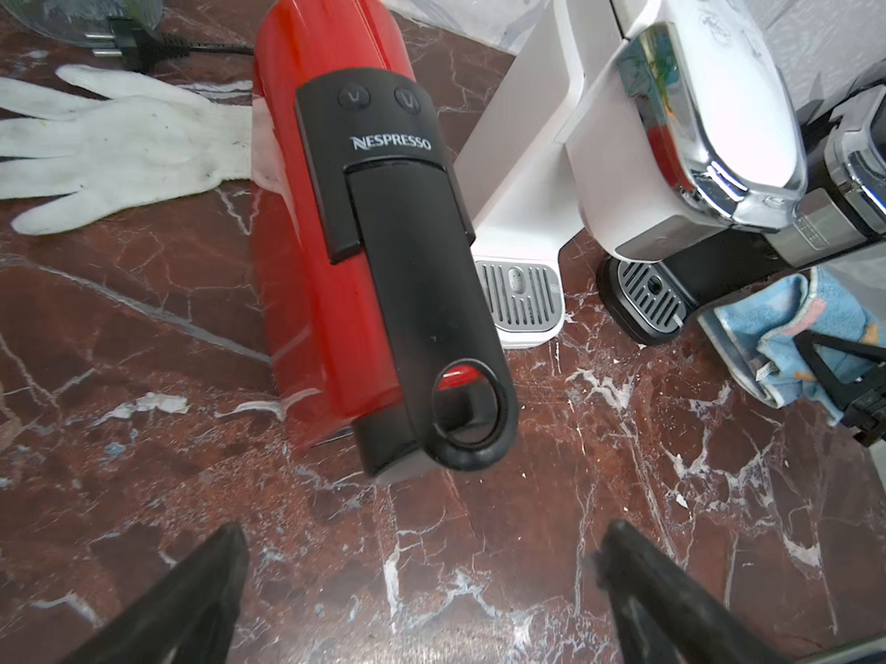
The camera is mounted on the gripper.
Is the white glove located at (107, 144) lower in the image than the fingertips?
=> No.
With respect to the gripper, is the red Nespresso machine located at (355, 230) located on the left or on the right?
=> Left.
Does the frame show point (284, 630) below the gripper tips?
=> Yes.
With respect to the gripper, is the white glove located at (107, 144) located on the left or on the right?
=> Left.
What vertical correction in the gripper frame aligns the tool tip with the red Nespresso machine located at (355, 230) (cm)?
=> Up 5.8 centimeters.
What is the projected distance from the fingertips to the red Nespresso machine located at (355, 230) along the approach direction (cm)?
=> 6.8 centimeters.
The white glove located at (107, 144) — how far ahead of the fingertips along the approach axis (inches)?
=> 10.4 inches.
